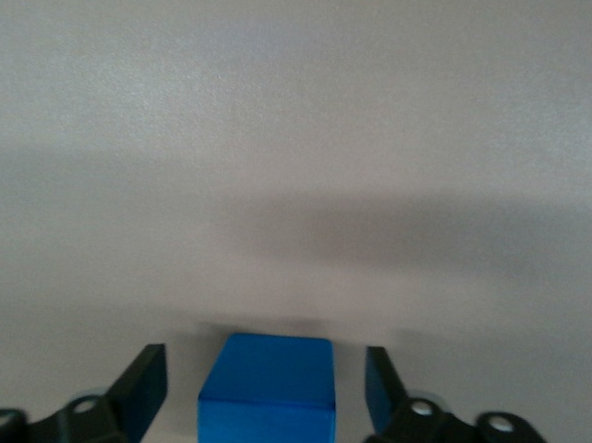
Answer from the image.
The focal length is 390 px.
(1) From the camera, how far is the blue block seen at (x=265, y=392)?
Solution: 0.146 m
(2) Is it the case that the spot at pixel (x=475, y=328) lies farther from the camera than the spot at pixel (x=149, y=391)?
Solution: Yep
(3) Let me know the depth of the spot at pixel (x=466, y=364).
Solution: 0.189 m
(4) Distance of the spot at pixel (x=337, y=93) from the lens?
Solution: 0.171 m
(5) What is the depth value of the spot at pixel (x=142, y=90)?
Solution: 0.176 m
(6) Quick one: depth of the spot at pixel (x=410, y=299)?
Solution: 0.185 m
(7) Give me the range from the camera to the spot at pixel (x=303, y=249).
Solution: 0.184 m
